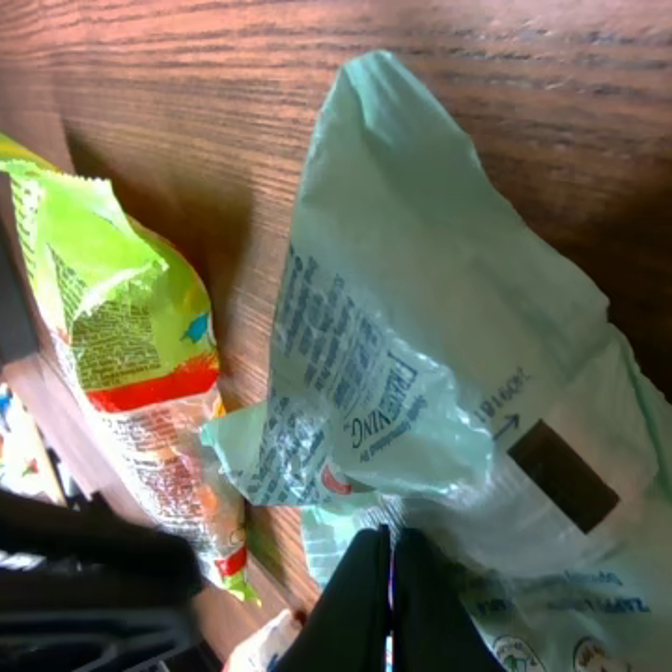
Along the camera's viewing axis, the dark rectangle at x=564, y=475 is 6.6 cm out.
